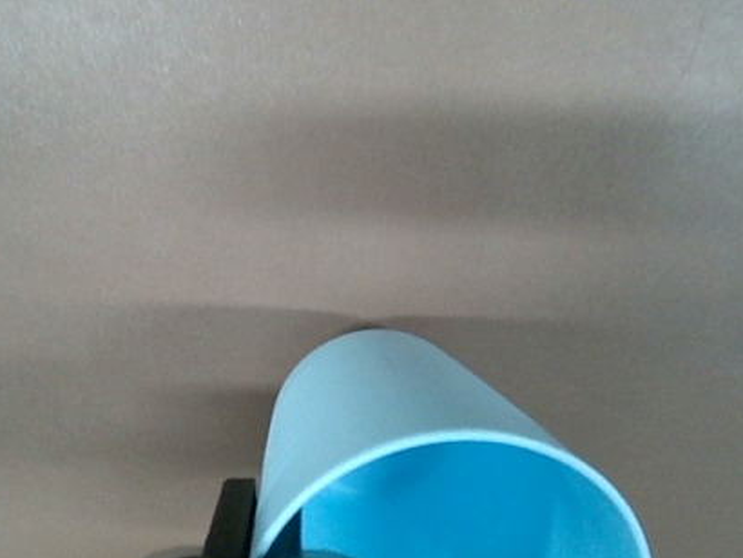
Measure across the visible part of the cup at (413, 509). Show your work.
True size ~ 6.8 cm
Edges: (258, 514), (626, 503)
Apparent size = sqrt((626 - 258)**2 + (514 - 503)**2) = 368 px
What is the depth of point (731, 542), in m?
0.23
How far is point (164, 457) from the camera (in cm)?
22.7
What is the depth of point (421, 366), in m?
0.18
